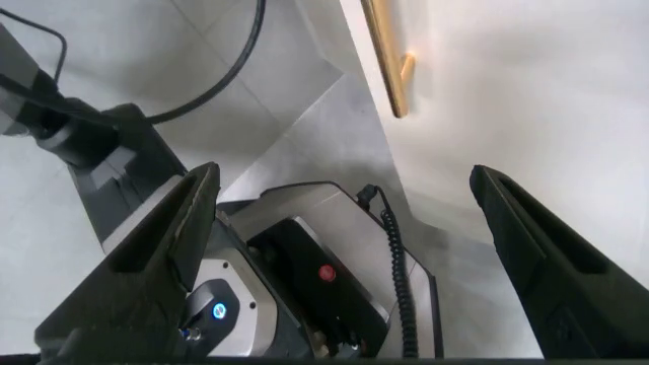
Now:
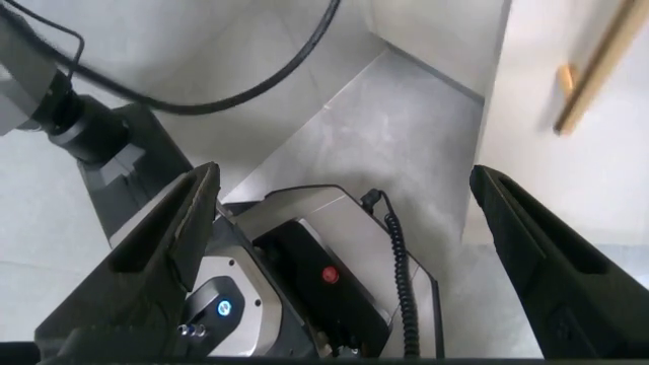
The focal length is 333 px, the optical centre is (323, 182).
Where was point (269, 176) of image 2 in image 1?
[263, 175]
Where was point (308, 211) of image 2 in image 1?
[304, 209]
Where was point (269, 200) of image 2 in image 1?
[264, 198]
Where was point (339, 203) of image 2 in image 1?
[334, 200]
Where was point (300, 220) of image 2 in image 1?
[296, 218]
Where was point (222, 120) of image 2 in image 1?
[214, 119]
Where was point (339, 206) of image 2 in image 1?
[334, 203]
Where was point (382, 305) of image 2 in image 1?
[380, 302]
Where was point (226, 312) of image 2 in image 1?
[221, 315]
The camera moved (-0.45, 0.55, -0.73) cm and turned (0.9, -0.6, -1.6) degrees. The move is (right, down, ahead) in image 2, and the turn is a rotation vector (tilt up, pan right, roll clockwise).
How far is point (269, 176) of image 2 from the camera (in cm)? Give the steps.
In image 1: (263, 175)
Lens distortion: small
Without the rotation = (263, 175) rotated by (-0.9, 0.6, 1.6) degrees = (267, 179)
Disparity in y = 179 − 176 = 3 px, too small to triangulate
Estimated depth ≈ 103.4 cm
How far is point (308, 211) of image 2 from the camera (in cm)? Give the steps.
In image 1: (304, 209)
Lens distortion: small
Without the rotation = (304, 209) rotated by (-0.9, 0.6, 1.6) degrees = (307, 214)
Disparity in y = 214 − 211 = 3 px, too small to triangulate
Estimated depth ≈ 62.3 cm
